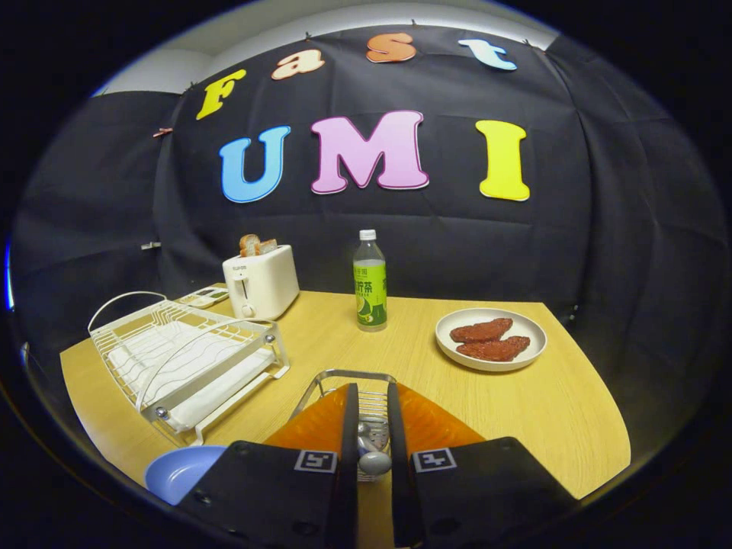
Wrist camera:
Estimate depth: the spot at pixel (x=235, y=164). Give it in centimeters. roughly 73.6 cm
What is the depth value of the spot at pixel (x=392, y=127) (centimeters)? roughly 60.3 cm
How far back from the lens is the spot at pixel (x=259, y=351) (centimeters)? roughly 37.4 cm
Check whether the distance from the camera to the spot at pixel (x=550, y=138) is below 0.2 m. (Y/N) N
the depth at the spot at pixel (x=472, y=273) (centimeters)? roughly 66.9 cm
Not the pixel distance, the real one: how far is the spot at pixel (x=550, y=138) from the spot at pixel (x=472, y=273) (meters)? roughly 0.588 m
